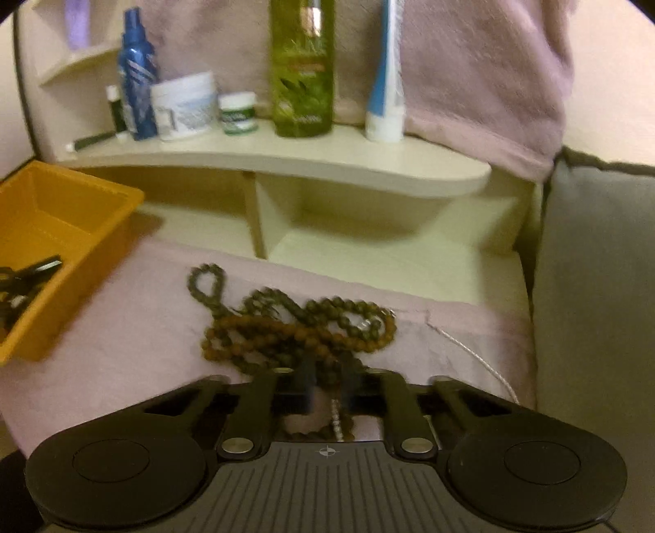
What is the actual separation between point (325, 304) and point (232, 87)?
0.22 meters

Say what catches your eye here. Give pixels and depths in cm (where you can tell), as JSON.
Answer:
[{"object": "white cream jar", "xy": [186, 107], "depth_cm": 21.9}, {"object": "small green-labelled jar", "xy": [238, 113], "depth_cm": 22.2}, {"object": "blue spray bottle", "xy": [137, 82], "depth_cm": 21.7}, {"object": "pale pink towel", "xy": [123, 349], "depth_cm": 19.6}, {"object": "thin silver chain", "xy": [483, 361]}, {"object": "cream shelf", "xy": [287, 156], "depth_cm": 19.3}]

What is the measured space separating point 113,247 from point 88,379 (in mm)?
132

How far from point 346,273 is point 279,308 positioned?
0.221 feet

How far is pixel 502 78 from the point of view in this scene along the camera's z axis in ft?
0.54

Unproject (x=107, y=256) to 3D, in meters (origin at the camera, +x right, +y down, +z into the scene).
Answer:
(-0.208, -0.026, 0.243)

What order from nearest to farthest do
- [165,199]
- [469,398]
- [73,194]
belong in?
1. [469,398]
2. [73,194]
3. [165,199]

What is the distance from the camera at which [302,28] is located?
159 millimetres

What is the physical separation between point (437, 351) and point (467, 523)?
173 millimetres

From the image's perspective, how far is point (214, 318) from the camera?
220 mm

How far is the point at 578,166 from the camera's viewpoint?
0.17 metres

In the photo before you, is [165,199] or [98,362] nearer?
[98,362]

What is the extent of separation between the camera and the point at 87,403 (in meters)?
0.16

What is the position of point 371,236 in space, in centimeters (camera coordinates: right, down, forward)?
(4.7, -4.6, 29.9)

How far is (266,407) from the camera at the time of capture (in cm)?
7.1

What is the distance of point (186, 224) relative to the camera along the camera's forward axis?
12.49 inches

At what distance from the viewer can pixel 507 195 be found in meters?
0.24

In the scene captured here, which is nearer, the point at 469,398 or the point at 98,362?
the point at 469,398
